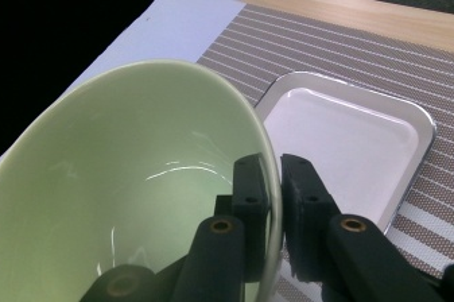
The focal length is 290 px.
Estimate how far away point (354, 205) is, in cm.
23.2
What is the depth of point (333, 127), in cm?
26.9
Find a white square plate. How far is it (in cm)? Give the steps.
Position in the image: (342, 143)
Endpoints: (262, 100), (413, 174)
Size in the image = sqrt((413 - 262)^2 + (174 - 100)^2) = 168 px
Actual size ≈ 15.6 cm
Distance = focal length * actual size / size in the image = 290 * 15.6 / 168 = 26.9 cm
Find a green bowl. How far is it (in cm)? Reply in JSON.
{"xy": [113, 196], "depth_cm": 13.9}
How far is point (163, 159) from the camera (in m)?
0.137
